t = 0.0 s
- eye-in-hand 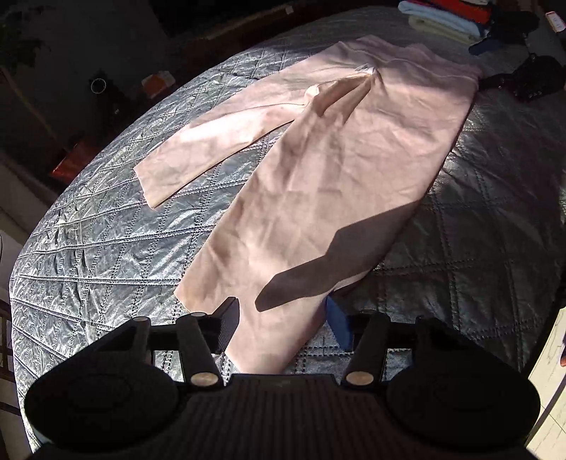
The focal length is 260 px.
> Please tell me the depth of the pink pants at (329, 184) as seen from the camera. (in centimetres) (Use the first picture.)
21.5 cm.
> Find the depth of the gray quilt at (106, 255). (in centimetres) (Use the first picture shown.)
25.6 cm.
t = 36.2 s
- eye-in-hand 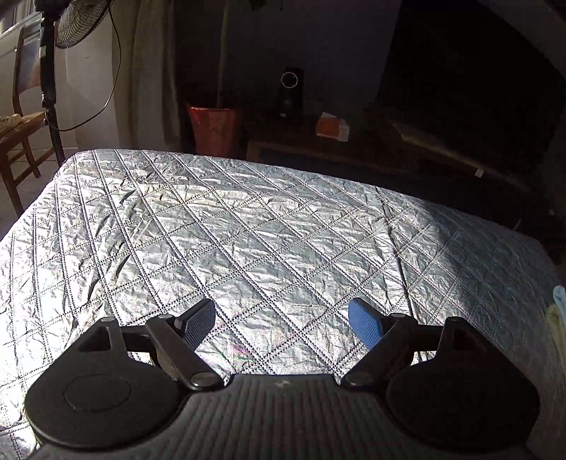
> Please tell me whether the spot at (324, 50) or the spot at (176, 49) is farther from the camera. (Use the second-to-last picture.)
The spot at (176, 49).
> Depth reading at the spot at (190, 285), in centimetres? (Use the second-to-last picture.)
19.1 cm.
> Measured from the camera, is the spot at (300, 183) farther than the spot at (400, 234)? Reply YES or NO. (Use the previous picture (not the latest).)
YES.
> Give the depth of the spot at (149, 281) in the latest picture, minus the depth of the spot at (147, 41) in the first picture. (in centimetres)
-45.7 cm.
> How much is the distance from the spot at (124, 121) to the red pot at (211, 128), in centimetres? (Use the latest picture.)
39.3 cm.
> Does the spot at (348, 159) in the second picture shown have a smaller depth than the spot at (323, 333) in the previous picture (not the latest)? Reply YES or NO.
NO.
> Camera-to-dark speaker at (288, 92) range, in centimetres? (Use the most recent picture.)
91.9 cm.
